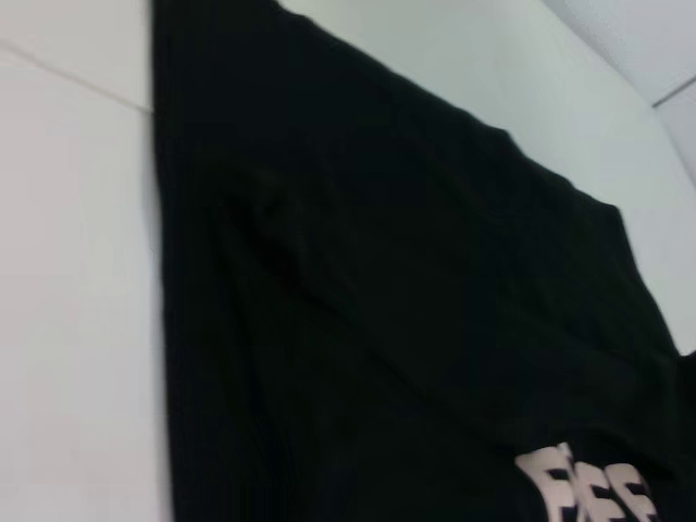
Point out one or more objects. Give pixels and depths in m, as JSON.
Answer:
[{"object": "shirt", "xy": [381, 326], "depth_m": 0.341}, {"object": "lettering", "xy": [587, 487], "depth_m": 0.396}]

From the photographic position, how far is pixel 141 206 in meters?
0.281

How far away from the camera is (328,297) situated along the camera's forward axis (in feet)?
1.061

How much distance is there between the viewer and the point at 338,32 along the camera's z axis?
47.5cm

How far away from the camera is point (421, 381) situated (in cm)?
34.2

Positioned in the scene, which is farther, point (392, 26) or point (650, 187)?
point (650, 187)

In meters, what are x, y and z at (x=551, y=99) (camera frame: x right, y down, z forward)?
(0.234, -0.183, 0.739)

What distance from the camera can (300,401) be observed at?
28.0 centimetres

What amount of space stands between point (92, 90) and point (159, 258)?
0.084m

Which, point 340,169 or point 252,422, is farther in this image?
point 340,169

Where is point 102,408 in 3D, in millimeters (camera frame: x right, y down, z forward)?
(-81, 49, 227)

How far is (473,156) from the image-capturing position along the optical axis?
0.521 meters

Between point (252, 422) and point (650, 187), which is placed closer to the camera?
point (252, 422)

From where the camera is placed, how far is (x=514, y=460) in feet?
1.185

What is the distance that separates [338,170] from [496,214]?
166 mm

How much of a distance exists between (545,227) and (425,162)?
0.475 ft

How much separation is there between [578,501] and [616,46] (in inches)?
32.80

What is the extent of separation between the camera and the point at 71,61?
293 mm
